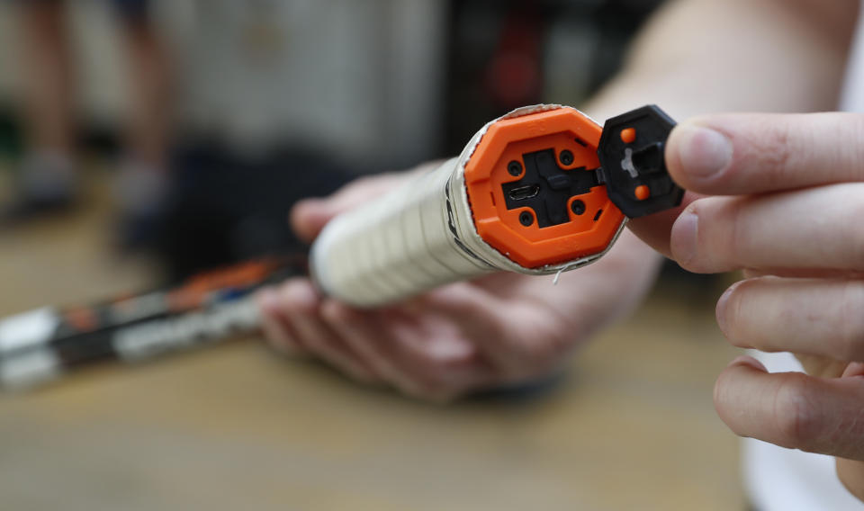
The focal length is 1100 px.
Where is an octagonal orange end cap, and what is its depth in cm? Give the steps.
Location: (541, 190)
Opposite edges: (514, 118), (568, 260)
Size in pixels = √((568 - 514)² + (260 - 118)²) = 152 px
True size ≈ 3.6 cm
Depth = focal length · true size / size in pixels = 1100 · 3.6 / 152 = 26.1 cm
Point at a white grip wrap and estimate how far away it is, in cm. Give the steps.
Location: (413, 240)
Opposite edges: (313, 275), (618, 229)
Size in pixels = √((618 - 313)² + (275 - 229)²) = 308 px
True size ≈ 8.9 cm
Depth = focal length · true size / size in pixels = 1100 · 8.9 / 308 = 31.8 cm
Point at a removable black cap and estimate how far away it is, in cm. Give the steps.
Location: (638, 162)
Opposite edges: (632, 111), (644, 215)
Size in pixels = √((644 - 632)² + (215 - 111)²) = 105 px
True size ≈ 2.4 cm
Depth = focal length · true size / size in pixels = 1100 · 2.4 / 105 = 25.1 cm
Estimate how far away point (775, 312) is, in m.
0.247
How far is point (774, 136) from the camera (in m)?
0.236
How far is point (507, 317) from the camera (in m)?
0.423
